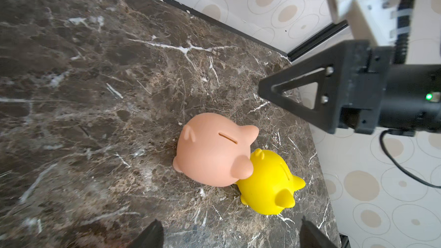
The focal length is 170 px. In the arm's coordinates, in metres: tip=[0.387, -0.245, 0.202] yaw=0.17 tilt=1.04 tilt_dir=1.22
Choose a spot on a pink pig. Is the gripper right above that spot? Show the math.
Pink pig: pixel (213, 150)
Where the gripper would land: (142, 217)
Gap right in the image ≈ 0.050 m
Gap up in the image ≈ 0.076 m
Image right, in the arm's axes = (cos(yaw), sin(yaw)) = (cos(0.17), sin(0.17)) = (0.986, 0.169)
Image up, in the arm's axes = (-sin(yaw), cos(yaw)) = (-0.169, 0.986)
Move = gap right × image right + gap up × image up = 0.050 × (0.986, 0.169) + 0.076 × (-0.169, 0.986) = (0.036, 0.083) m
Goal = tip + move = (0.387, -0.245) + (0.036, 0.083) = (0.423, -0.162) m
Distance to move = √(0.036² + 0.083²) = 0.090 m
Lined up (within 0.02 m)? 0.090 ≥ 0.02, so no
